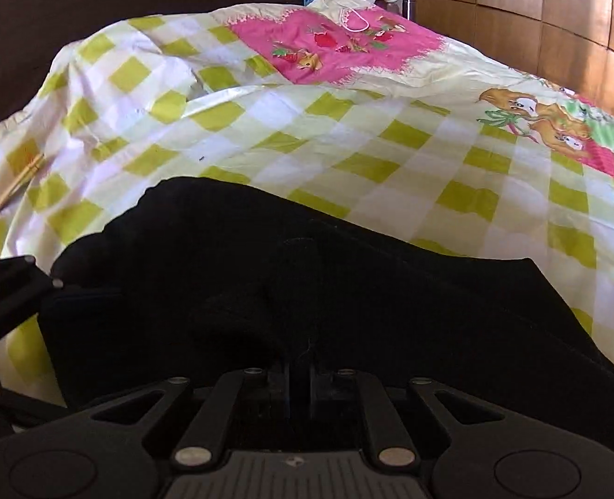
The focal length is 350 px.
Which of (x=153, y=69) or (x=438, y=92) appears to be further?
(x=438, y=92)

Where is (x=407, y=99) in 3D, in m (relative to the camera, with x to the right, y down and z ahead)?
(0.160, -0.239, 0.498)

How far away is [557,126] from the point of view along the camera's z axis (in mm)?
499

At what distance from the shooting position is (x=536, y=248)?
0.25 m

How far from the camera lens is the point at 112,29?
0.47 metres

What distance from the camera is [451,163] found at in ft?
1.18

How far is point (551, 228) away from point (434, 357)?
228 mm

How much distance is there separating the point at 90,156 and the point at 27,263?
0.30m

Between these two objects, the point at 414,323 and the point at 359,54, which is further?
the point at 359,54

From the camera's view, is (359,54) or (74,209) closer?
(74,209)

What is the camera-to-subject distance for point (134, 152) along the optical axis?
39.1 centimetres

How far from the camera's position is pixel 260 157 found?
365mm

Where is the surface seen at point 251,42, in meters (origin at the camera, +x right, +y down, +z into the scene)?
(-0.105, -0.414, 0.600)

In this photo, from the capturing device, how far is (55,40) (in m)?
0.50

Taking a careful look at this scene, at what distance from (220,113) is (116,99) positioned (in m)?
0.19

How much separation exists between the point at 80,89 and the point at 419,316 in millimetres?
589

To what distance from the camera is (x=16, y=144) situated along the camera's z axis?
0.35 metres
